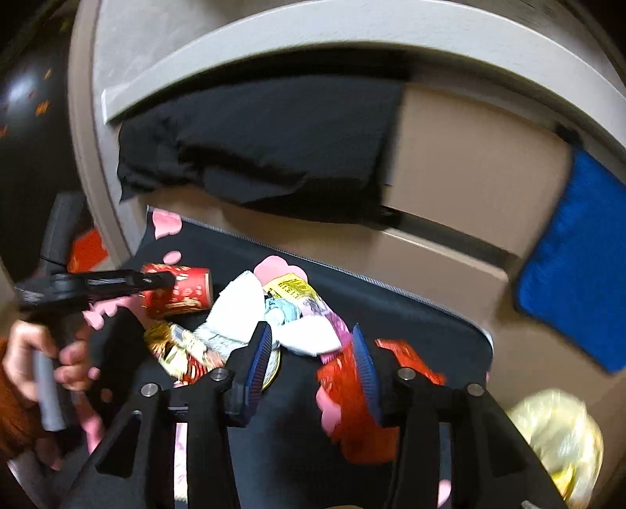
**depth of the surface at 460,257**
22 centimetres

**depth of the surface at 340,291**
30 centimetres

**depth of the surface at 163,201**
47 centimetres

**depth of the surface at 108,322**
26 centimetres

